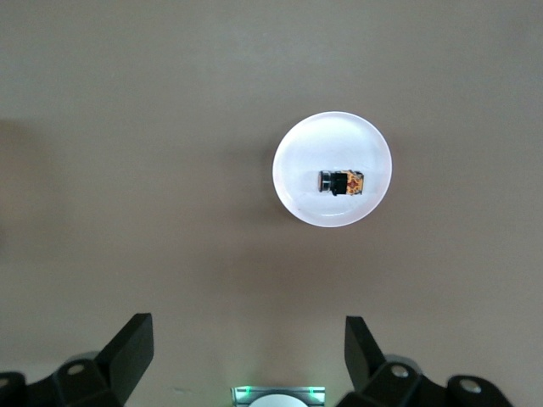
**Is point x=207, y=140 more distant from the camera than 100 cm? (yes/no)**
no

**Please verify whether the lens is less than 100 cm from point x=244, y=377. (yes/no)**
yes

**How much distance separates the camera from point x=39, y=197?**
roughly 57.2 cm

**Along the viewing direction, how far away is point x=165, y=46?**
roughly 48.4 cm

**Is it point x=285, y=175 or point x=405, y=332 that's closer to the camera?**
point x=285, y=175

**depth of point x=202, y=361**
roughly 67.0 cm

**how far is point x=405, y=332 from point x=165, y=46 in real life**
roughly 64.8 cm

